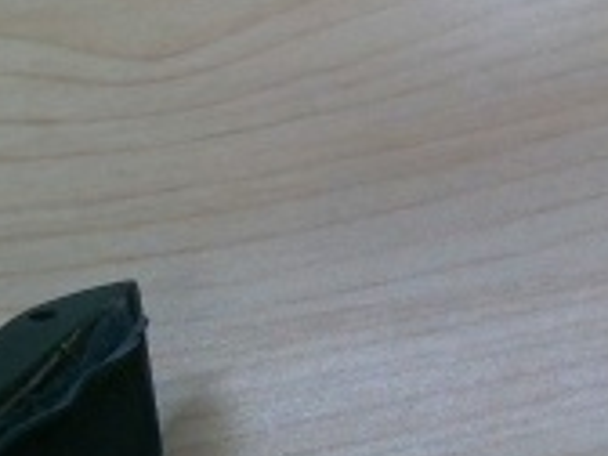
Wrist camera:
Operator: How much farther away does the spot at (110, 5) sit than the spot at (258, 367)?
Robot: 3.6 centimetres.
Operator: Could you estimate how far the spot at (457, 128) is from the camera?
Robot: 11.7 centimetres.
Operator: Work out how far the spot at (298, 385) is from the camera's viewpoint.
Robot: 10.2 centimetres.
